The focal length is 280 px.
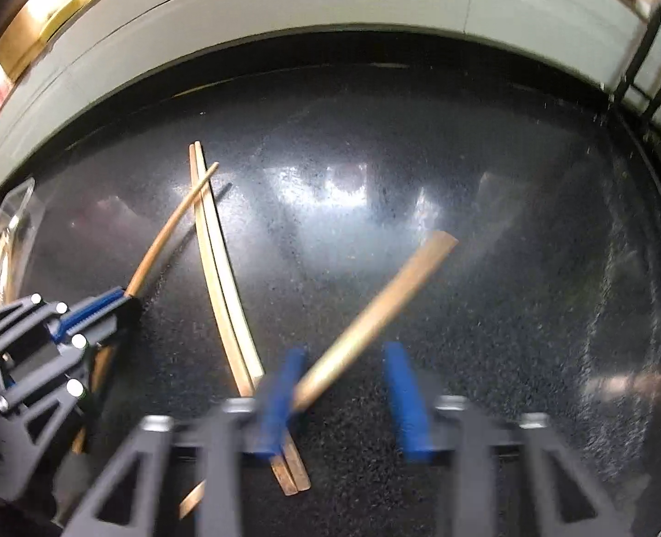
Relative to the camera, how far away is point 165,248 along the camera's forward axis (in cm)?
15.8

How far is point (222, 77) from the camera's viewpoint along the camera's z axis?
221 mm

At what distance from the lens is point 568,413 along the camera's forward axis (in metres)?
0.099

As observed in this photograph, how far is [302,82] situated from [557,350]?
0.888ft

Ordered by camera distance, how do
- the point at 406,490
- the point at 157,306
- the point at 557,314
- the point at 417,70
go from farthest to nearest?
the point at 417,70 → the point at 157,306 → the point at 557,314 → the point at 406,490

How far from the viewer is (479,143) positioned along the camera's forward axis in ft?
0.544

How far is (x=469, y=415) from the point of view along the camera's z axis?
2.64 inches

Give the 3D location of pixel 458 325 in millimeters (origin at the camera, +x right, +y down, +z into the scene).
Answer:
(62, 27, 125)

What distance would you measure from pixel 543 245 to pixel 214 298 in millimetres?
191

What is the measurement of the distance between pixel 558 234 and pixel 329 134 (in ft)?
0.545

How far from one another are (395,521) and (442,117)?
256 millimetres

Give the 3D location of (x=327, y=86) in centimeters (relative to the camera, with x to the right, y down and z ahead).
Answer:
(-0.4, -15.2, 20.0)

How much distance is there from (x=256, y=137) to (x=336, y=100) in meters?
0.068

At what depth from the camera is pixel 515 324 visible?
0.400 ft

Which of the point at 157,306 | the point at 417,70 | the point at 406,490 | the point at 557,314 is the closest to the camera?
the point at 406,490

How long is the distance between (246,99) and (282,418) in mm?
238

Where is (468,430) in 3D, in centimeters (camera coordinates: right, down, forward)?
(3.8, 4.4, 6.2)

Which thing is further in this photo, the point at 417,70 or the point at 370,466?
the point at 417,70

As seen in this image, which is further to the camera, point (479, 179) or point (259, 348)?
point (479, 179)

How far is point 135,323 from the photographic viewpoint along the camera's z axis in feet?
0.462

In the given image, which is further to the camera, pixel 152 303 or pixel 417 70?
pixel 417 70

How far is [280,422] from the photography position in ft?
0.240

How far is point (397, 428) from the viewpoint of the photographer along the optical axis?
11.2 centimetres
